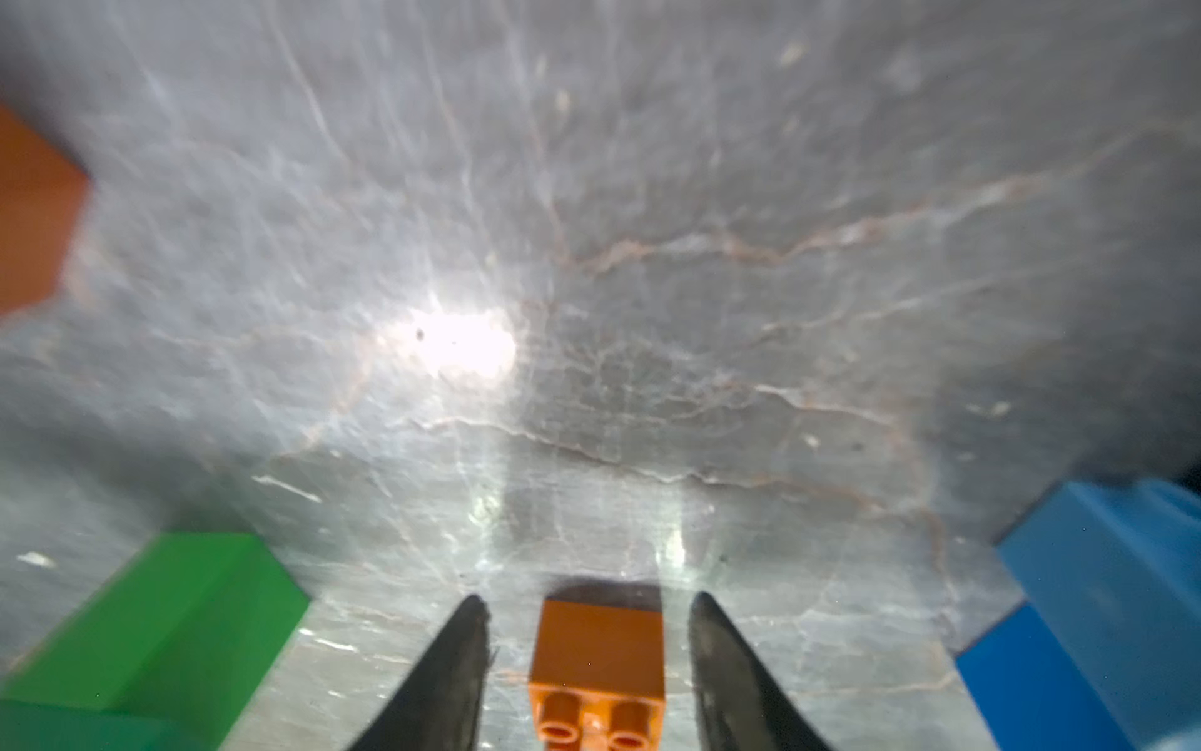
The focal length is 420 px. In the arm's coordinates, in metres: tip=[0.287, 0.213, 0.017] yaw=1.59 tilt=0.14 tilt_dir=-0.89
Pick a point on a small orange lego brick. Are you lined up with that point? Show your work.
Small orange lego brick: pixel (598, 649)
Where the gripper would land: (595, 573)
Gap right in the image ≈ 0.002 m
Gap up in the image ≈ -0.012 m
Image right, in the arm's axes = (cos(yaw), sin(yaw)) = (cos(1.59), sin(1.59)) = (-0.019, 1.000)
Image up, in the arm's axes = (-sin(yaw), cos(yaw)) = (-1.000, -0.019)
Move = gap right × image right + gap up × image up = 0.002 × (-0.019, 1.000) + (-0.012) × (-1.000, -0.019) = (0.012, 0.002) m
Target = tip + move = (0.287, 0.213) + (0.012, 0.002) = (0.299, 0.215) m
Length of the move = √(0.012² + 0.002²) = 0.012 m
Lined up (within 0.02 m)? 0.012 < 0.02, so yes
